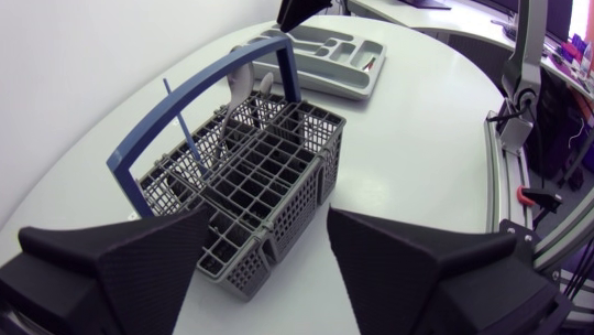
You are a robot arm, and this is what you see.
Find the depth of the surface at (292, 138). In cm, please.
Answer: Approximately 27.2 cm.
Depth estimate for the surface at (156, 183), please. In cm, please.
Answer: Approximately 22.8 cm.
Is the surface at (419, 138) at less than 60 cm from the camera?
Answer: Yep.
